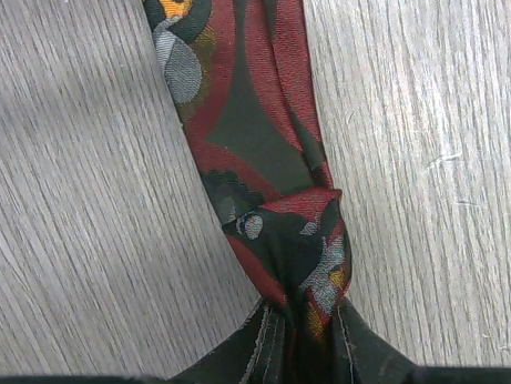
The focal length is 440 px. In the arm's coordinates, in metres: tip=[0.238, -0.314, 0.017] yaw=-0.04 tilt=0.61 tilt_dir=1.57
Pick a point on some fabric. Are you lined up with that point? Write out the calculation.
Fabric: pixel (228, 38)
Going straight down, the gripper lands at: (307, 304)
Gap right in the picture: about -0.021 m
Gap up in the picture: about 0.081 m
Picture right, in the arm's axes = (cos(yaw), sin(yaw)) = (cos(-0.04), sin(-0.04)) = (0.999, -0.040)
Picture up, in the arm's axes = (-sin(yaw), cos(yaw)) = (0.040, 0.999)
Move = gap right * picture right + gap up * picture up = -0.021 * (0.999, -0.040) + 0.081 * (0.040, 0.999) = (-0.018, 0.082) m
Goal = tip + move = (0.238, -0.314) + (-0.018, 0.082) = (0.220, -0.232) m
Distance to move = sqrt((-0.018)^2 + 0.082^2) = 0.084 m
Lined up (within 0.02 m)? 0.084 >= 0.02, so no
